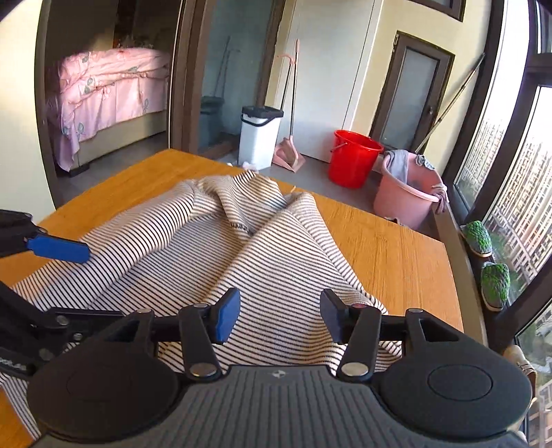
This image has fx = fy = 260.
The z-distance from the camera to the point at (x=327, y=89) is 161.6 centimeters.
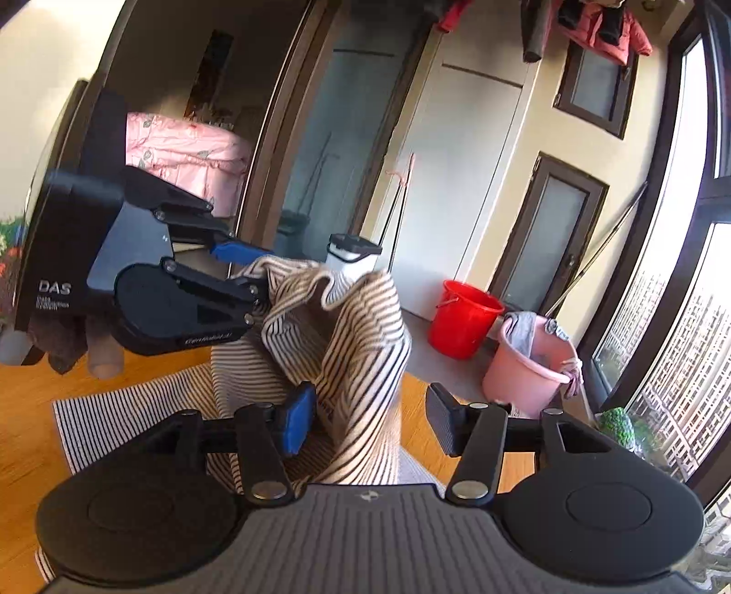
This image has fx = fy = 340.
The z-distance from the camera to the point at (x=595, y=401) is 118.7 centimeters.
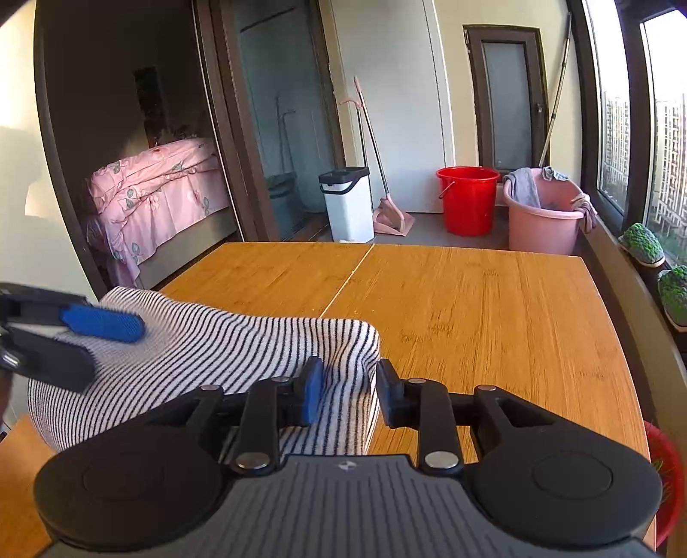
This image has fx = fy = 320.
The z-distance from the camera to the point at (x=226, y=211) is 184.2 centimeters.
